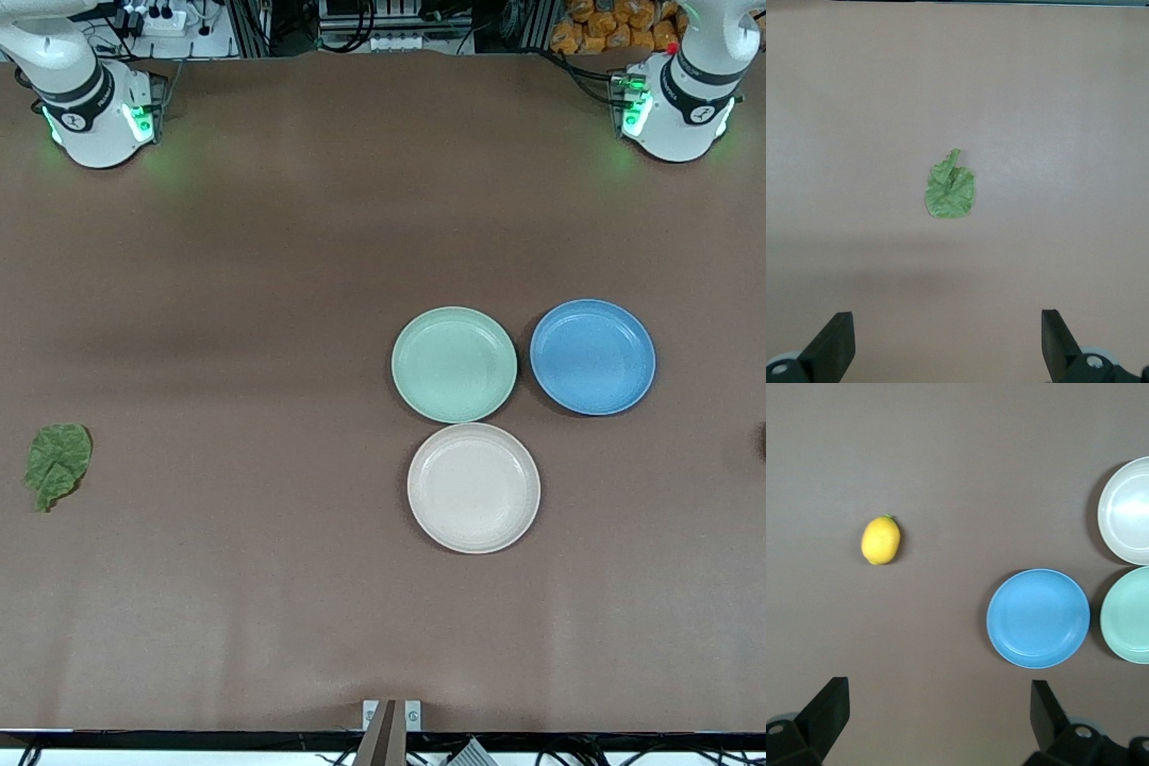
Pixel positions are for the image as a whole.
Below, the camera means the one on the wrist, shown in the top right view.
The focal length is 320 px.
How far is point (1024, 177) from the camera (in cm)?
64.5
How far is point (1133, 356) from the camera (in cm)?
65.7
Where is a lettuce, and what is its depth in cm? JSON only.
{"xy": [950, 189], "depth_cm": 64.9}
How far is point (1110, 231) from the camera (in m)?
0.647
